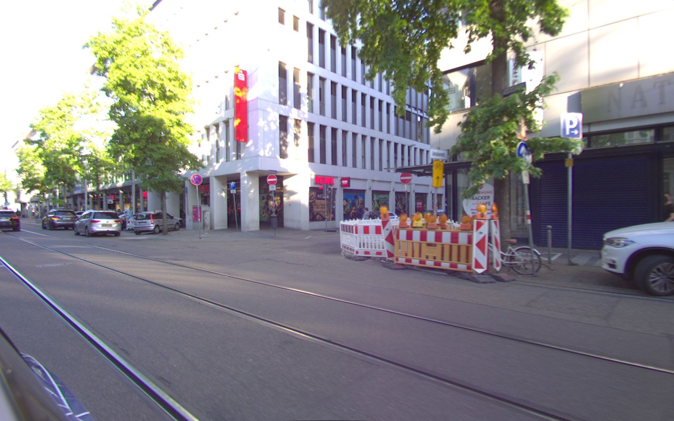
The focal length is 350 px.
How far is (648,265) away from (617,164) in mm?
6024

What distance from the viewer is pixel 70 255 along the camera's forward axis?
12092 mm

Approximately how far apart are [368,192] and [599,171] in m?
19.7

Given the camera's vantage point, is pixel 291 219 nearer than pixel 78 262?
No

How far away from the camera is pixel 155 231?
78.1ft

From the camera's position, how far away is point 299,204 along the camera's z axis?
24.2m

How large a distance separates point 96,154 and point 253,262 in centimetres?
3091

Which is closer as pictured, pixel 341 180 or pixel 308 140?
pixel 308 140

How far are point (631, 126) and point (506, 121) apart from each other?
592 cm

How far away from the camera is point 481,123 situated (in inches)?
361

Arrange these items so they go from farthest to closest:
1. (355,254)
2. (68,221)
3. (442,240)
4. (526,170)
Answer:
(68,221), (355,254), (442,240), (526,170)

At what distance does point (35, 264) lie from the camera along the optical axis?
9995 millimetres

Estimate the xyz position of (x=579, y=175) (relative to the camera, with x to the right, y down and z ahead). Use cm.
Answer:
(796, -107, 1128)

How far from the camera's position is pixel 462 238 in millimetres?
7863

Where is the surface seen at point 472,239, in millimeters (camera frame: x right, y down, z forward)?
(3099, 646, 7717)

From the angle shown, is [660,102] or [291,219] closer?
[660,102]

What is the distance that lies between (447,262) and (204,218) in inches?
813

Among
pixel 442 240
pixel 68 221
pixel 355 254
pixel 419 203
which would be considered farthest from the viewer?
pixel 419 203

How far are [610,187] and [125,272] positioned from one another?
13755mm

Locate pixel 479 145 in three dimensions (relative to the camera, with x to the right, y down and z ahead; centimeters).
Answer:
(338, -143, 802)

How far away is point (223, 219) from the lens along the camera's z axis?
84.6ft

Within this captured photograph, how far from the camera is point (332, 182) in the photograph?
26551mm

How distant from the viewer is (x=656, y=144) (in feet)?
29.2
